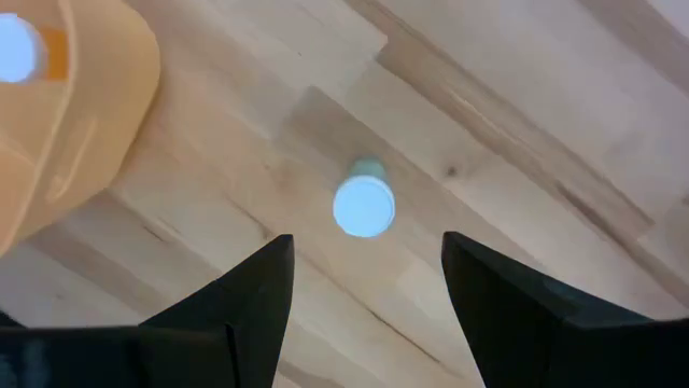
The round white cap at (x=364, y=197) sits 4.5 centimeters from the gripper's fingertips.
